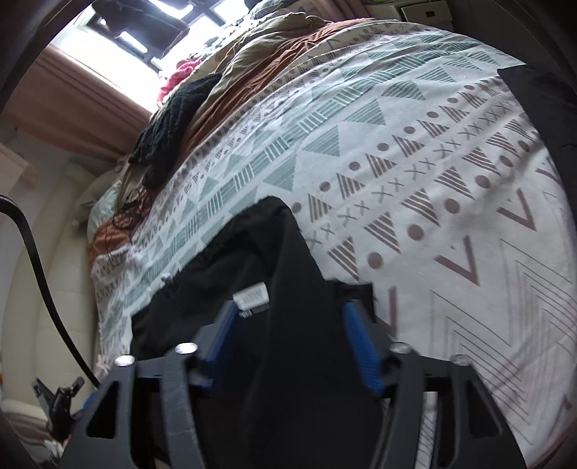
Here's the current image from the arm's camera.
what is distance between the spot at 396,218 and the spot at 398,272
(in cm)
5.3
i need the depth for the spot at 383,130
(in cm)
24.2
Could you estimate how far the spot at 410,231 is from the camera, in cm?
17.9
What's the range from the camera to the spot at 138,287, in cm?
54.3
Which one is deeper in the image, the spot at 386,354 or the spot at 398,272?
spot at 398,272
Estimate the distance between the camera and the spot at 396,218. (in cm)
19.3
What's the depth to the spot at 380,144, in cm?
23.8
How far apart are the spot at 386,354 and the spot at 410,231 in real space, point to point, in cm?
14.2
